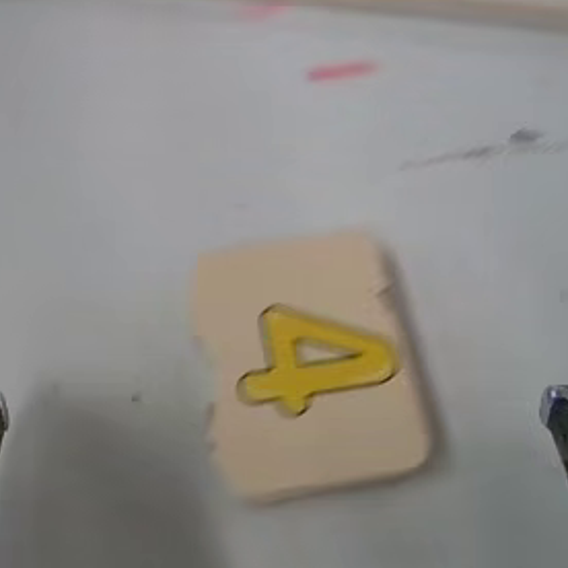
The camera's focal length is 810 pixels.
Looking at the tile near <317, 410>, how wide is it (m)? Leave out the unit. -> 0.027
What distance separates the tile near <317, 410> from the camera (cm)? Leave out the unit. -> 10.6
